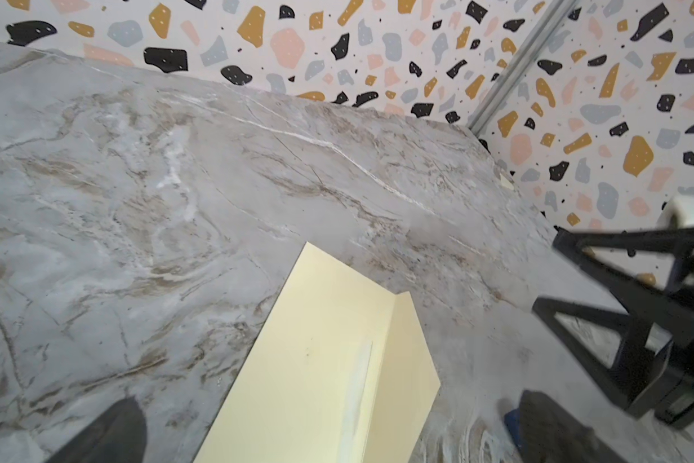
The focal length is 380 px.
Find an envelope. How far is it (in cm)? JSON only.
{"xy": [313, 393], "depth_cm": 30.1}
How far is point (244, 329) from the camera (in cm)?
31.3
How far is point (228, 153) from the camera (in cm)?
45.2
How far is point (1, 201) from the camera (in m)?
0.301
